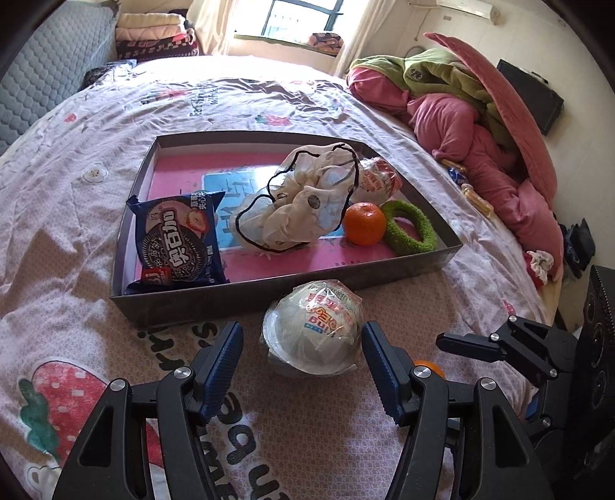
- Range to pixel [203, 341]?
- around 12.6cm
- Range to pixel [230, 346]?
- around 9.7cm
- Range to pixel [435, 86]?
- around 58.1cm
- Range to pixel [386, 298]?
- around 18.4cm
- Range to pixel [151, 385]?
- around 6.8cm
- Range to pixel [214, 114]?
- around 34.0cm
